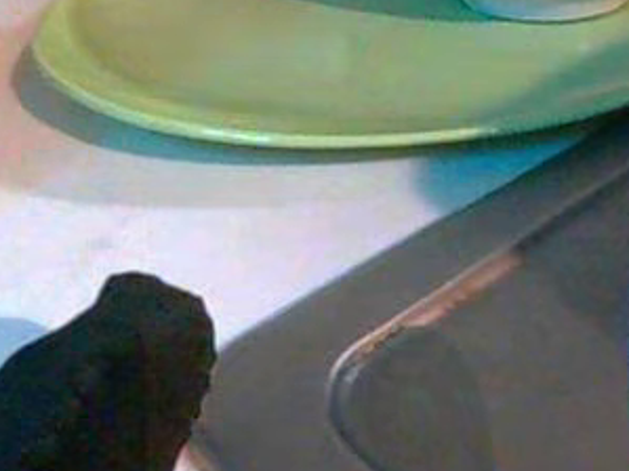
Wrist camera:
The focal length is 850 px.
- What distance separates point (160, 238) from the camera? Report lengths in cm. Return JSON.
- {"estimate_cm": 21}
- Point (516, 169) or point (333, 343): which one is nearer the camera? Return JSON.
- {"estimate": "point (333, 343)"}
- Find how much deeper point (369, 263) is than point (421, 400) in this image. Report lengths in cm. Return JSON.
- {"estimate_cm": 3}
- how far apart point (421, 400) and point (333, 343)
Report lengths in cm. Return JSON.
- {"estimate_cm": 2}
